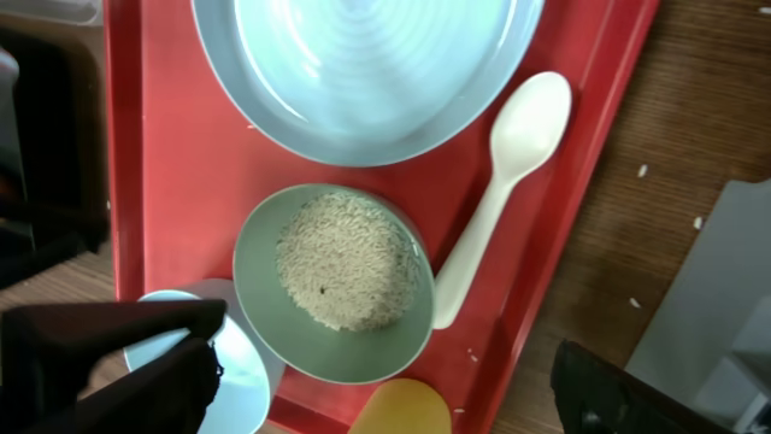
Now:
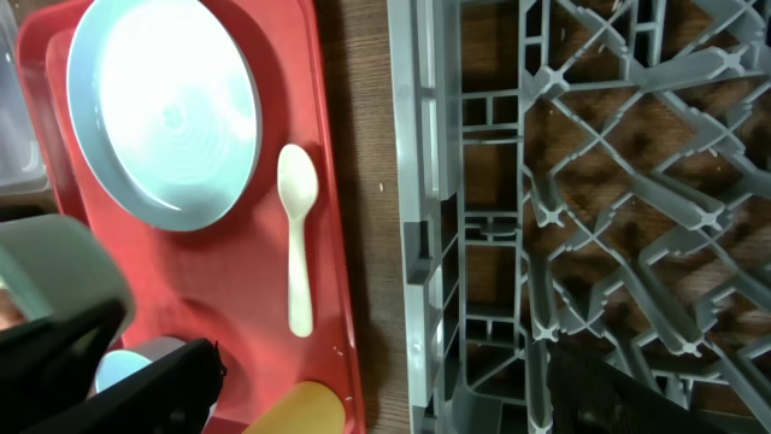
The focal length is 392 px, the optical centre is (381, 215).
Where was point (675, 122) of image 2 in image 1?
out of view
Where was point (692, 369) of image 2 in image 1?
out of view
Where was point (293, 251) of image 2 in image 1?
[479, 226]
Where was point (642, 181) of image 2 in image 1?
out of view
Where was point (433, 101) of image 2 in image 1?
out of view
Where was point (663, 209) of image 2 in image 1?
out of view
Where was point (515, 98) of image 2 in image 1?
out of view
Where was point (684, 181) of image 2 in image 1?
out of view
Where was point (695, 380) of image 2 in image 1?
out of view
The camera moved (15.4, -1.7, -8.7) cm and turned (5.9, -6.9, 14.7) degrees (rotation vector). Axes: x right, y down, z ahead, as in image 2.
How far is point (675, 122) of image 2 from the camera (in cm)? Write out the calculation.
Match in image 1: out of view, so can't triangulate
Depth by eye ≈ 21.2 cm
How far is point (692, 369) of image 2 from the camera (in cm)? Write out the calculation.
Match in image 1: out of view, so can't triangulate
Depth by eye ≈ 22.9 cm
